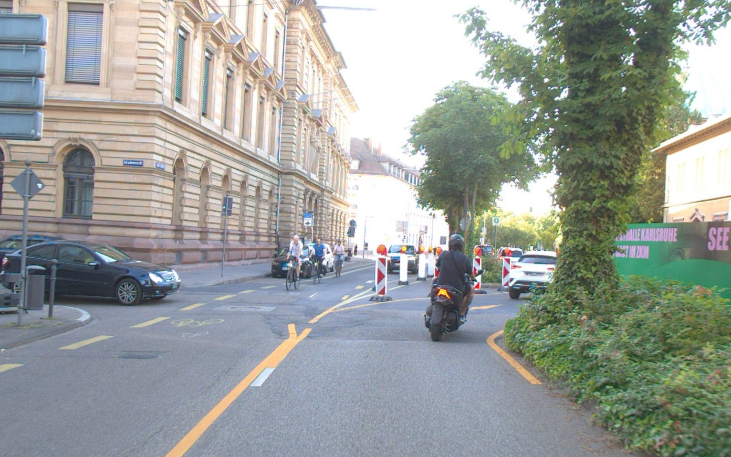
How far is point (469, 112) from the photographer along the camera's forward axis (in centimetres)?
3225

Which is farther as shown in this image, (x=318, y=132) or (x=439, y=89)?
(x=318, y=132)

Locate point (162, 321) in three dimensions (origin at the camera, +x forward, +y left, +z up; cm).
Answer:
(1491, 393, -173)

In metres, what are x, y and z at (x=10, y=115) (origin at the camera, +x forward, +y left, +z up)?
(14.07, 6.49, 1.96)

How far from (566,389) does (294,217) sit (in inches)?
1648

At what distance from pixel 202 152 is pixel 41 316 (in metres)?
18.7

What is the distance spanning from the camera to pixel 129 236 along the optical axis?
1073 inches

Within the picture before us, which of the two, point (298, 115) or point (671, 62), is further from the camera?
point (298, 115)

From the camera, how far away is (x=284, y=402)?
7575 millimetres

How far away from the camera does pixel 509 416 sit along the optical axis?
280 inches

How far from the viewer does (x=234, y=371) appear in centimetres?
916

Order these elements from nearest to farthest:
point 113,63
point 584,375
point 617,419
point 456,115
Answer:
point 617,419 → point 584,375 → point 113,63 → point 456,115

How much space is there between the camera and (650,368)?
24.3ft

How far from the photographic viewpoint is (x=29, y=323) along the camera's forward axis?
1354 centimetres

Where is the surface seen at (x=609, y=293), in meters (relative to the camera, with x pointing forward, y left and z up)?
(10.56, -3.33, -0.85)

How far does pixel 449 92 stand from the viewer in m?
38.9

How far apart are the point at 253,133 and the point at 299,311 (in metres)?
26.8

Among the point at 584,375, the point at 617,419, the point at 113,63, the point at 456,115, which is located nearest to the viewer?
the point at 617,419

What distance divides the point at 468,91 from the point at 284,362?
1168 inches

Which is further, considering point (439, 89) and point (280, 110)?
point (280, 110)

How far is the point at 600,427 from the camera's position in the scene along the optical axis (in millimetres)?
6692

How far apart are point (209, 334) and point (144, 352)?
2180 mm

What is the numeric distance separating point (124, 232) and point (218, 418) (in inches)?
852
